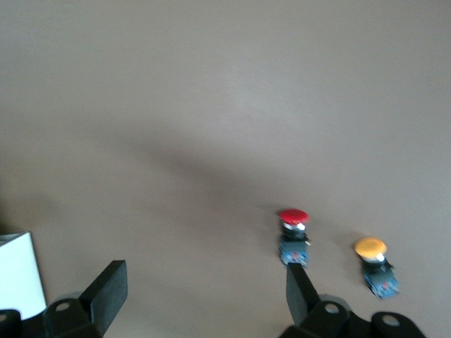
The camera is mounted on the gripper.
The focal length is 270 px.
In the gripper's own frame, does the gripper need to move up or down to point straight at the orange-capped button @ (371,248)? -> down
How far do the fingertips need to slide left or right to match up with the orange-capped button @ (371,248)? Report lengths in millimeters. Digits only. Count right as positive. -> 216
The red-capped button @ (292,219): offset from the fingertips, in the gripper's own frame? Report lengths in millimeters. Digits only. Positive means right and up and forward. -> 101, -30, 201
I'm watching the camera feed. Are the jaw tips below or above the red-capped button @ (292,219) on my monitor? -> below
